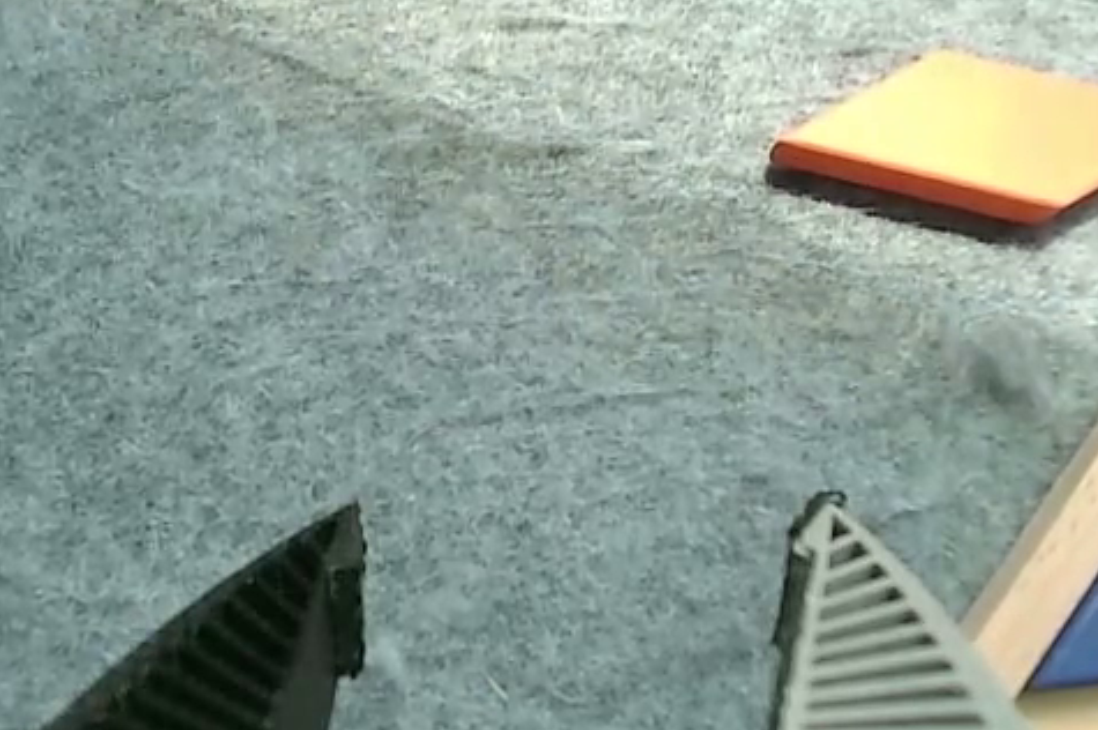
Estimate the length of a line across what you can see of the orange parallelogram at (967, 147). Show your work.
Real size ≈ 2.7 cm
Edge pixels: (954, 206), (988, 60)
Size in pixels = sqrt((988 - 954)^2 + (206 - 60)^2) = 150 px
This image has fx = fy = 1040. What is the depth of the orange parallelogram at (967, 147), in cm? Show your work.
Depth = focal length * real size / size in pixels = 1040 * 2.7 / 150 = 18.7 cm
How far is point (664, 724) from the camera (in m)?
0.17
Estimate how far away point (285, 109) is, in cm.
19.4
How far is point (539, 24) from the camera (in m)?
0.20
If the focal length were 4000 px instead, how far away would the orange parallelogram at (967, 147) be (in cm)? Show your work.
Depth = focal length * real size / size in pixels = 4000 * 2.7 / 150 = 72.0 cm
